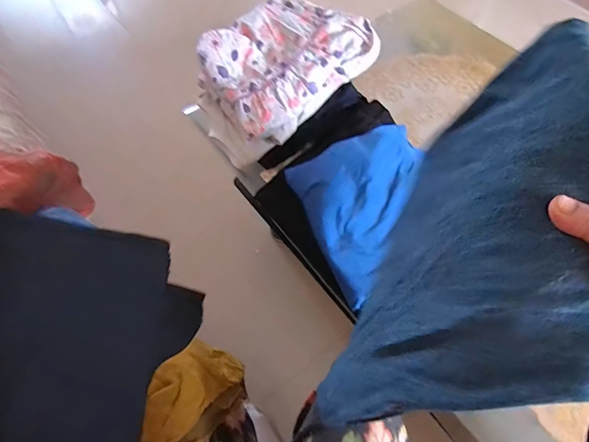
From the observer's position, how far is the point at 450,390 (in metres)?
0.25

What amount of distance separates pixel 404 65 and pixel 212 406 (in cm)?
85.8

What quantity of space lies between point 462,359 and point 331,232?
34.9 cm

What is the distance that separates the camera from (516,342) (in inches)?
9.12

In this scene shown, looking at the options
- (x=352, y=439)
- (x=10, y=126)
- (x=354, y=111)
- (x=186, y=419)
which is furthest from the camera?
(x=10, y=126)

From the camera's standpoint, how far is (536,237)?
0.812 ft

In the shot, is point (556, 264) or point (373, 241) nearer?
point (556, 264)

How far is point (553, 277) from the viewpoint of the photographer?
0.23 metres

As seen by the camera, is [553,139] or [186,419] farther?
[186,419]

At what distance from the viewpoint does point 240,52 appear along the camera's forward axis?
68.9 centimetres

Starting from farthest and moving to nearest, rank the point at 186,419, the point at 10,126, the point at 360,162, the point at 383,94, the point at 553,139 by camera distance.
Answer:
the point at 10,126 → the point at 383,94 → the point at 360,162 → the point at 186,419 → the point at 553,139

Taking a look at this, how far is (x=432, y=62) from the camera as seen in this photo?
910mm

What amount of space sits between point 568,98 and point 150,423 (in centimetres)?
57.4

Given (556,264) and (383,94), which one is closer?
(556,264)

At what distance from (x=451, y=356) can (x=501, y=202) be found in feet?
0.41

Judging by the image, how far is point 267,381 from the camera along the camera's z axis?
106.2 cm

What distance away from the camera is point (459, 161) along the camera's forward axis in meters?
0.35

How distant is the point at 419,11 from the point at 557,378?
118.5 cm

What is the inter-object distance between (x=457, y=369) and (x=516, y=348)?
43 millimetres

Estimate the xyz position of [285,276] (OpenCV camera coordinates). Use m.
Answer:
(-0.026, 0.185, 1.182)

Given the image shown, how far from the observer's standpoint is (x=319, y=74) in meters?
0.65

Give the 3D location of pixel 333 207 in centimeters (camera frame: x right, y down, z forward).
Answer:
(6.6, -2.1, 59.3)

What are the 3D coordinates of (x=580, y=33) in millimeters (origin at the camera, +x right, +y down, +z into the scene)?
(223, -146, 280)
